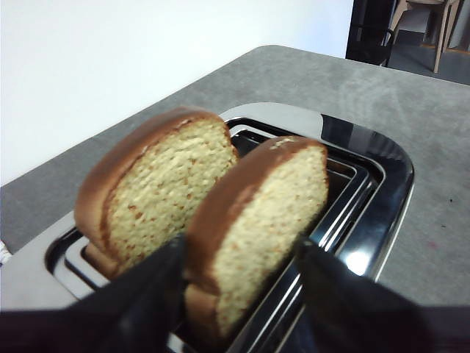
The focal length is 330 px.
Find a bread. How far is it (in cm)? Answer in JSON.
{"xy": [139, 198], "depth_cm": 16.9}
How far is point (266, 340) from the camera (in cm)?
13.3
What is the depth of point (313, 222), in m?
0.18
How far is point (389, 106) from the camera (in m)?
0.63
